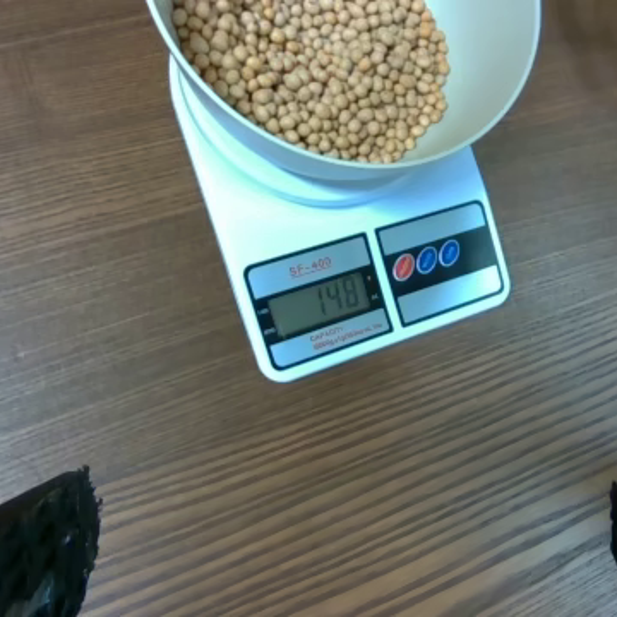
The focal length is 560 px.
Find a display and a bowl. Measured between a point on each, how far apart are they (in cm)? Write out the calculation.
Display: pixel (311, 307), depth ~ 28.9 cm
Bowl: pixel (491, 28), depth ~ 26.9 cm
Offset in the image plane ~ 16.2 cm
Depth offset = 28.9 - 26.9 = 2.0 cm
Straight-line distance = sqrt(offset in the image plane**2 + depth offset**2) = sqrt(16.2**2 + 2.0**2) = 16.3 cm
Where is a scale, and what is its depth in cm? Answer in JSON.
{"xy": [364, 259], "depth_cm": 29.7}
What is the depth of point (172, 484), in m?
0.28
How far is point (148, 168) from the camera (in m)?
0.29
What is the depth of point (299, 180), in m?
0.27
